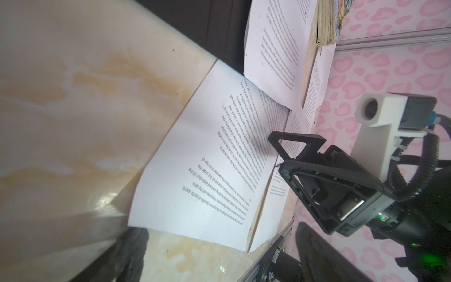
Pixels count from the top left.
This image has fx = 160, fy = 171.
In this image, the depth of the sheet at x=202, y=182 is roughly thirteen centimetres.
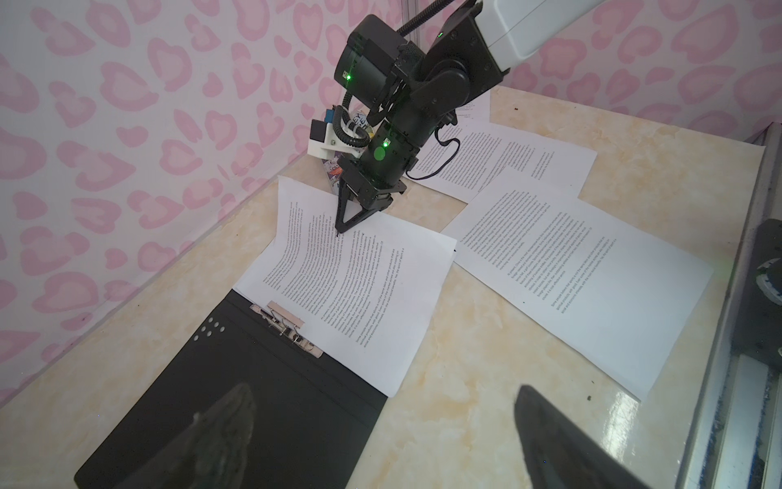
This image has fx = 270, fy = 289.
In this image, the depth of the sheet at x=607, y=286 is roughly thirty-six centimetres.
